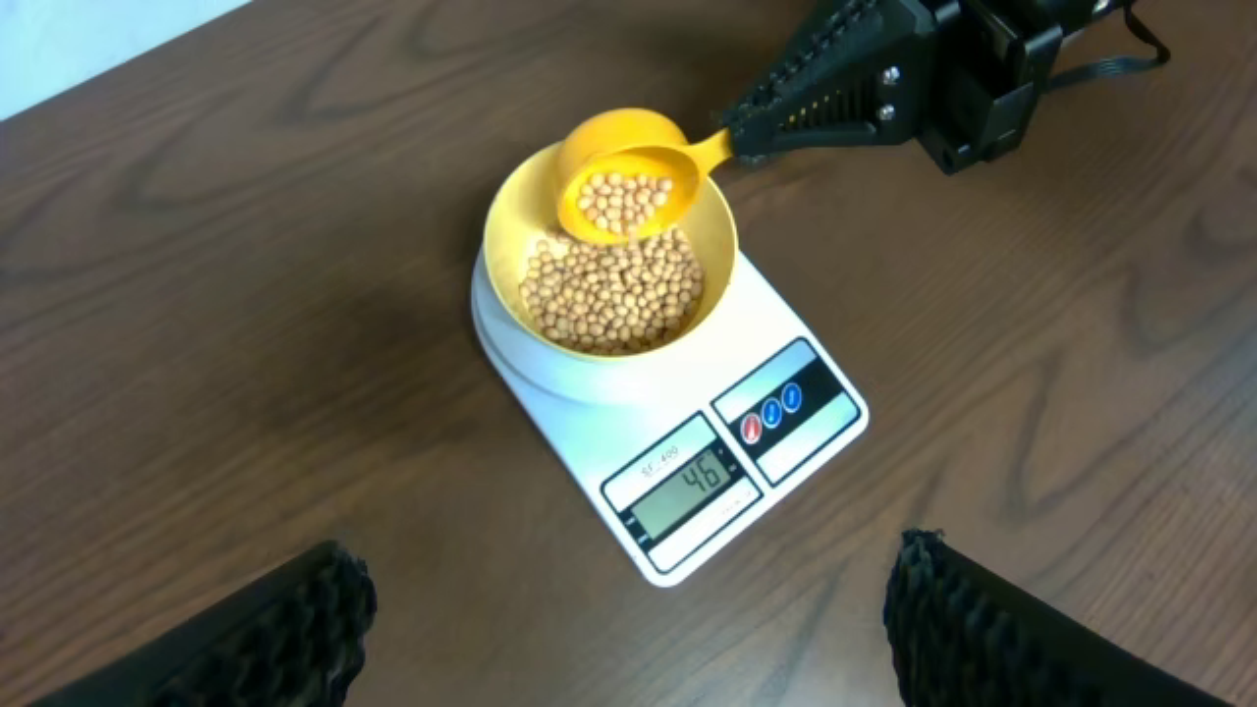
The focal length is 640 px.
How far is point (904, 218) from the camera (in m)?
0.414
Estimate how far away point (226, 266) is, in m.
0.375
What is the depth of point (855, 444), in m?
0.360
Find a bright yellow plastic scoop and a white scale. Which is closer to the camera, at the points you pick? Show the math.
Bright yellow plastic scoop: at (631, 144), depth ≈ 27.1 cm
White scale: at (692, 431), depth ≈ 33.6 cm
Compare the depths: 27.1 < 33.6
Closer: bright yellow plastic scoop
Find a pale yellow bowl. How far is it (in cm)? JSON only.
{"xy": [521, 213], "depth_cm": 31.9}
